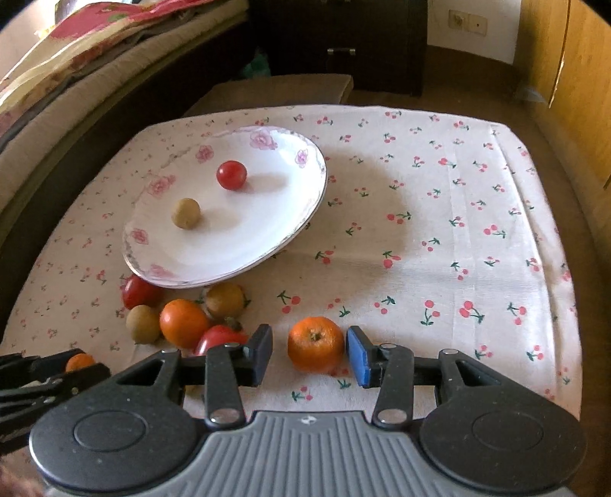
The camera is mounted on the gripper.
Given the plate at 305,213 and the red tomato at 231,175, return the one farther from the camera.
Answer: The red tomato
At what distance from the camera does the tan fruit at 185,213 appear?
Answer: ~22 cm
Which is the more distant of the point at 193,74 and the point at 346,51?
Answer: The point at 346,51
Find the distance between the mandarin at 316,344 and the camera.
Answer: ~13 cm
